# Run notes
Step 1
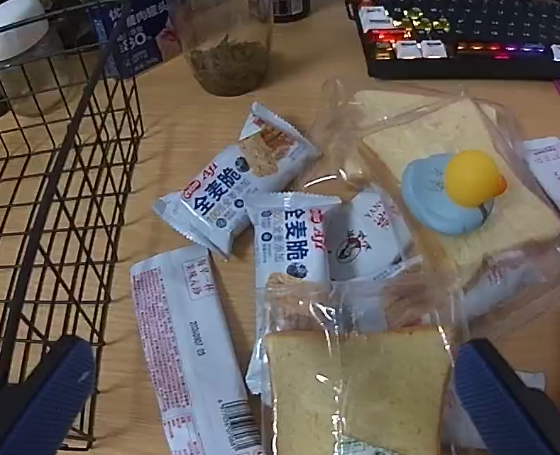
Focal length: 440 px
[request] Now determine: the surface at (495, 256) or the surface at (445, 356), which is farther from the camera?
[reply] the surface at (495, 256)
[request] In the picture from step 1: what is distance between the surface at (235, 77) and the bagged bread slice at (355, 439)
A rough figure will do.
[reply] ~288 mm
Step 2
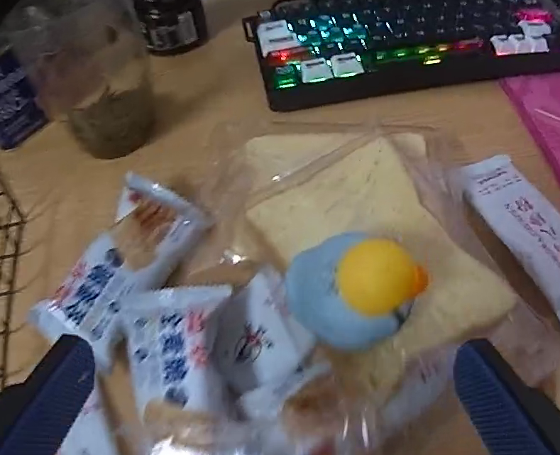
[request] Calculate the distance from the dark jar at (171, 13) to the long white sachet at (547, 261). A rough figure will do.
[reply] ~348 mm
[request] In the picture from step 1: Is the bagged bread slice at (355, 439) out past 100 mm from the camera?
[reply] yes
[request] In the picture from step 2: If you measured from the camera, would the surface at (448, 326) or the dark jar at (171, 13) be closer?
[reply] the surface at (448, 326)
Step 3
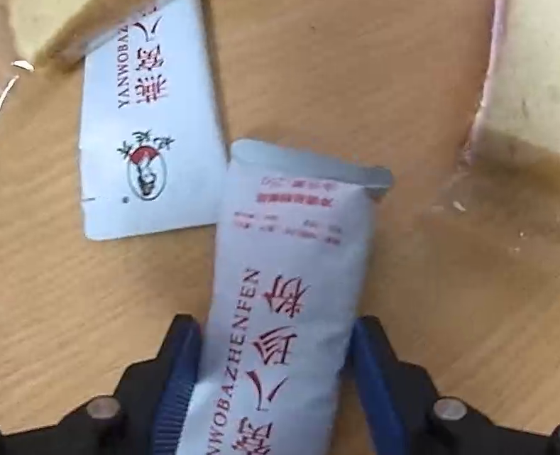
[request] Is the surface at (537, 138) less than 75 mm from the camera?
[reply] no
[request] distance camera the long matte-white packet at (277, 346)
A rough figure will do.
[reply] ~115 mm
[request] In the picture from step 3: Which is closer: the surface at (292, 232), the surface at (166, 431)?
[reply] the surface at (166, 431)
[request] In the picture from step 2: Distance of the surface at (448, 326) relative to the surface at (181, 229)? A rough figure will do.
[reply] ~154 mm
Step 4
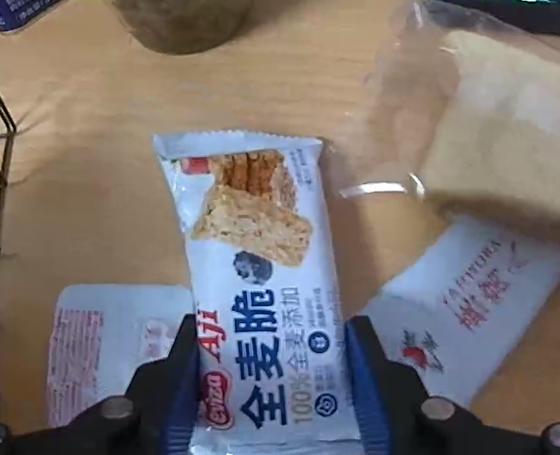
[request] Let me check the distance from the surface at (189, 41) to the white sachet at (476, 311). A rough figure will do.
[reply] ~163 mm
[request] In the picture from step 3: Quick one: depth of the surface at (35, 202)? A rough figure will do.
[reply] ~139 mm
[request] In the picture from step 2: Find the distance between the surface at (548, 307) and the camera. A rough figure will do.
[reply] ~200 mm
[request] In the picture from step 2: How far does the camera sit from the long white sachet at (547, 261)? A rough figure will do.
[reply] ~201 mm
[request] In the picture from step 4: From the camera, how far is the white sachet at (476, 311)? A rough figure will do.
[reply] ~137 mm
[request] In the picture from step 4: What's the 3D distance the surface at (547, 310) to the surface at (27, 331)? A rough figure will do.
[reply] ~198 mm
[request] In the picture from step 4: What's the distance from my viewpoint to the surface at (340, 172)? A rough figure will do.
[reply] ~165 mm
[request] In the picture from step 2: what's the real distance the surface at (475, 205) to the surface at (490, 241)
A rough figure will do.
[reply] ~24 mm
